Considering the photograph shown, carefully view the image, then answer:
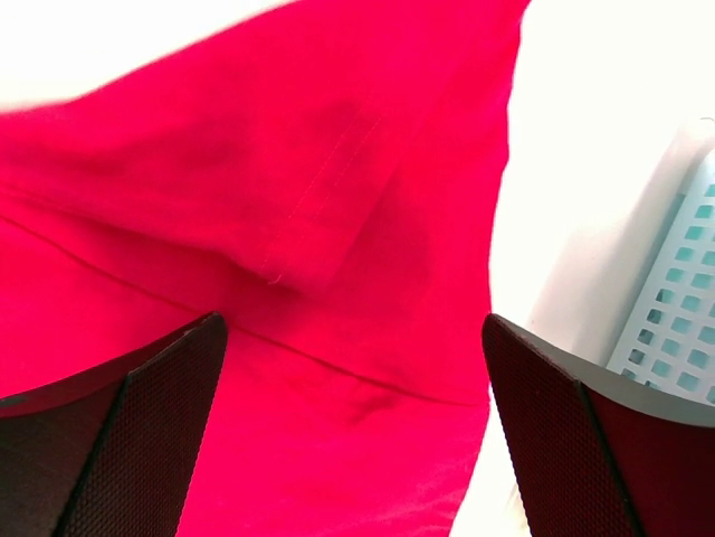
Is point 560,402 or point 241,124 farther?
point 241,124

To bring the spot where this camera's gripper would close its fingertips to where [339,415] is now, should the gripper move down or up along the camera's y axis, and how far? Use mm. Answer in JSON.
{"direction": "down", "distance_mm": 42}

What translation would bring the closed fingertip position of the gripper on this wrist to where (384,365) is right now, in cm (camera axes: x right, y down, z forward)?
(1.3, 2.2, 3.2)

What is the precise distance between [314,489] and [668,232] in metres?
0.21

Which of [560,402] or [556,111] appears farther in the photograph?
[556,111]

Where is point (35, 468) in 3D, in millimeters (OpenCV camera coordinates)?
(-47, 29, 63)

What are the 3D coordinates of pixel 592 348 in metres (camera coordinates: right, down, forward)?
(0.121, 0.042, 0.225)

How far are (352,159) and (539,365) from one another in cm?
9.3

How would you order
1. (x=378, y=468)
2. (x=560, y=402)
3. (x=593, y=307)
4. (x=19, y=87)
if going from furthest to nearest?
(x=593, y=307)
(x=378, y=468)
(x=19, y=87)
(x=560, y=402)

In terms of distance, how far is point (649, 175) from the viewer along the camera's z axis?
0.21m

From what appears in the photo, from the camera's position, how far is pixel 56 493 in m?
0.07

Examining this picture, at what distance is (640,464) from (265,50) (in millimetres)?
141

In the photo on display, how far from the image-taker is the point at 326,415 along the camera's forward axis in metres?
0.18

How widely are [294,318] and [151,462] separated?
2.91 inches

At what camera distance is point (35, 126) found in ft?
0.39

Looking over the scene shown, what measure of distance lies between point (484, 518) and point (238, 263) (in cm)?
18.9

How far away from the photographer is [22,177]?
0.401 ft

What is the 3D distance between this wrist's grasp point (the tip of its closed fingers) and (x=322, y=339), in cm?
2.5

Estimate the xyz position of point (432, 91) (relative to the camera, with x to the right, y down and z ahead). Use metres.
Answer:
(0.027, -0.065, 0.159)

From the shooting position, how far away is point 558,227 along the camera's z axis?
0.650 feet

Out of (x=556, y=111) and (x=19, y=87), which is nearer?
(x=19, y=87)

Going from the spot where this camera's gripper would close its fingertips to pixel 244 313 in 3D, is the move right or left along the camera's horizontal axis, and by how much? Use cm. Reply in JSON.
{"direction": "left", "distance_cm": 3.8}

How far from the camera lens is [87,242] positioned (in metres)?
0.13

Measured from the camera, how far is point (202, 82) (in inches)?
5.24

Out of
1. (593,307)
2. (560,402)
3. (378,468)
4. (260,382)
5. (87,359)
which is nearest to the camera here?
(560,402)

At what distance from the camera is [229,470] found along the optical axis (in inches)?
6.62

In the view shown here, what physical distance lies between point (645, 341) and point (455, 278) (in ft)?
0.34
